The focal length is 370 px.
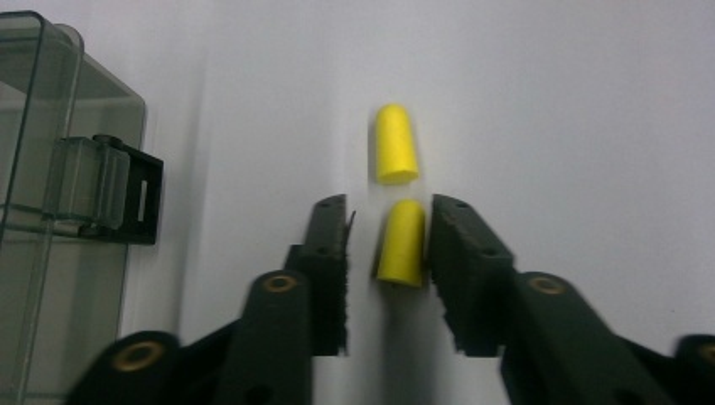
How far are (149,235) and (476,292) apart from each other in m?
0.09

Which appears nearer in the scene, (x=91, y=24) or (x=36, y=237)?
(x=36, y=237)

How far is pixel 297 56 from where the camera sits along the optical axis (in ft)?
0.42

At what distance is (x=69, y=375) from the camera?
0.302 feet

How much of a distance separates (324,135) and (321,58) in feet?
0.10

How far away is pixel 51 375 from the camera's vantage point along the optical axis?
0.284ft

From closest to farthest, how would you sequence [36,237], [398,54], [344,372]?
1. [36,237]
2. [344,372]
3. [398,54]

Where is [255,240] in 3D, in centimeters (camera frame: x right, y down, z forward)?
(-3.3, 1.2, 11.7)

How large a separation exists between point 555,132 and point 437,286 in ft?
0.23

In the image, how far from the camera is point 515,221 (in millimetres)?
113

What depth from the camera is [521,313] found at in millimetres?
62

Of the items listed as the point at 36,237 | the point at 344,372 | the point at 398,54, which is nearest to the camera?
the point at 36,237

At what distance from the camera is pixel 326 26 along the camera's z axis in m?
0.13

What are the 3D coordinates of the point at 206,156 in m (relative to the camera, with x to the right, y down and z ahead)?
(-0.051, -0.016, 0.124)

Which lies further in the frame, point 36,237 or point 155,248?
point 155,248

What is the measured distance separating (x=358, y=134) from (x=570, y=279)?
0.08 metres

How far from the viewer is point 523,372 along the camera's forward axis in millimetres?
61

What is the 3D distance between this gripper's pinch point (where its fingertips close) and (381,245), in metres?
0.006

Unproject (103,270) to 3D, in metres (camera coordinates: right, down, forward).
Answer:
(-0.081, 0.022, 0.116)

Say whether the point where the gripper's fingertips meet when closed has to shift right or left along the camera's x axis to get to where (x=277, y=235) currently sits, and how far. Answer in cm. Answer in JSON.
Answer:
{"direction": "left", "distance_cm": 3.5}

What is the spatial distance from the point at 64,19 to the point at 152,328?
12.2 cm

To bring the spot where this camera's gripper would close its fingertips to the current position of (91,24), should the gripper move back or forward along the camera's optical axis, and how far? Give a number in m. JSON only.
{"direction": "forward", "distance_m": 0.024}

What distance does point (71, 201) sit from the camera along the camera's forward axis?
0.286 feet

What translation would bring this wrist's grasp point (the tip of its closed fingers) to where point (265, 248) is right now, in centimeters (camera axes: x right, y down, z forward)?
(-3.9, 0.7, 0.2)

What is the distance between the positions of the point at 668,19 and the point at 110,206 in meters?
0.18

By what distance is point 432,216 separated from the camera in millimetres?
93

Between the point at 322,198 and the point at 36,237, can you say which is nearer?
the point at 36,237
